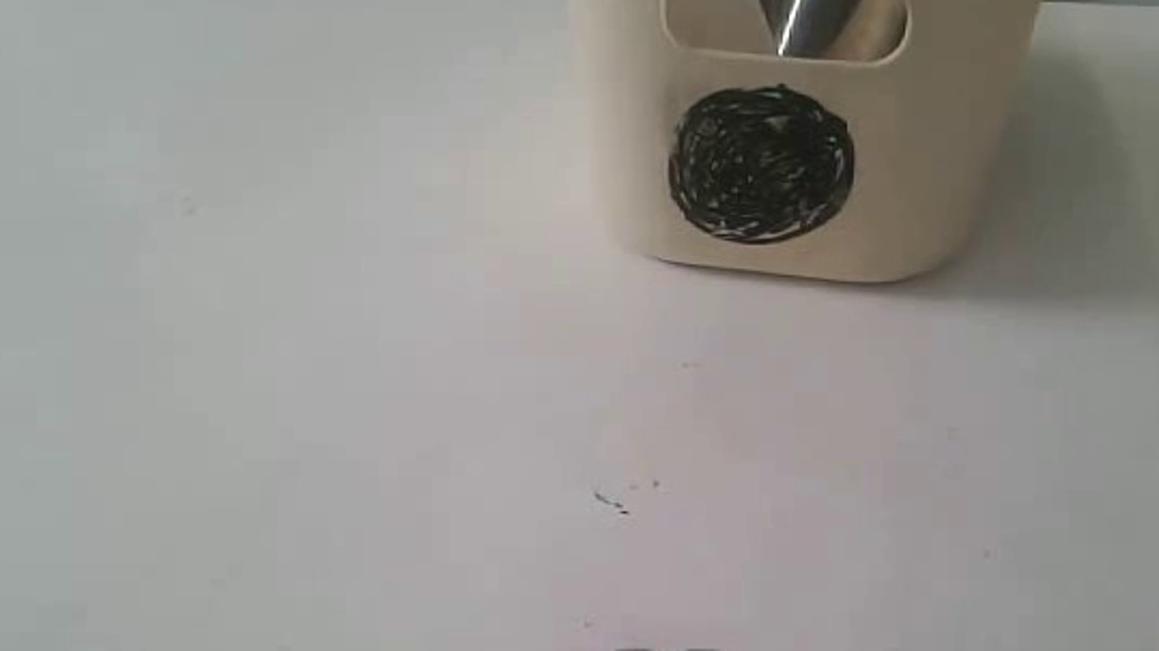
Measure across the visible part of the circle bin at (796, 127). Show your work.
Real size ≈ 14.9 cm
Opposite edges: (590, 129), (1000, 129)
Size in the image = 1000 − 590 = 410 px
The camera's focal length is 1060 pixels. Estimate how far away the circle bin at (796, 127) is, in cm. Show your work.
Distance from the camera = focal length × real size / size in the image = 1060 × 14.9 / 410 = 38.5 cm
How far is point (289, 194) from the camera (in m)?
0.47
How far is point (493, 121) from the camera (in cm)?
53.1
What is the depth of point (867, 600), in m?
0.30
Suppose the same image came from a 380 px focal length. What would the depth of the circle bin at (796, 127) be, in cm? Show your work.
Distance from the camera = focal length × real size / size in the image = 380 × 14.9 / 410 = 13.8 cm
